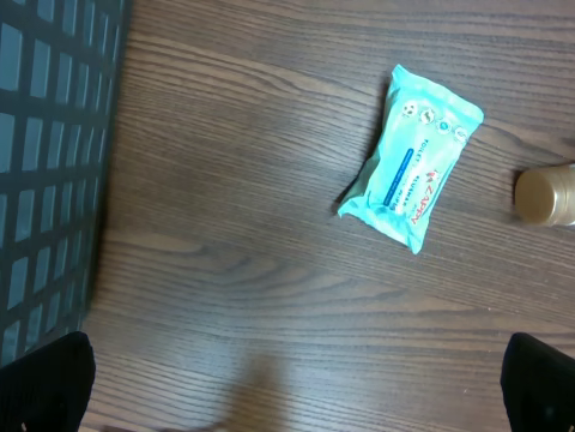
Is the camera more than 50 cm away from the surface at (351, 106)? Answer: nope
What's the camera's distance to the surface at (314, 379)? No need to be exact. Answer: The depth is 37 cm.
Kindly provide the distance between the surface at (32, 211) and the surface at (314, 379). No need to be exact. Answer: I'd say 28 cm.
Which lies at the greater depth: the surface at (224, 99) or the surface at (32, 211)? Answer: The surface at (224, 99) is further.
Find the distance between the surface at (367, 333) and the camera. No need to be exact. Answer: Its depth is about 36 cm.
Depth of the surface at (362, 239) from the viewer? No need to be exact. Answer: Approximately 35 cm.
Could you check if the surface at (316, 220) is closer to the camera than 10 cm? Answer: nope
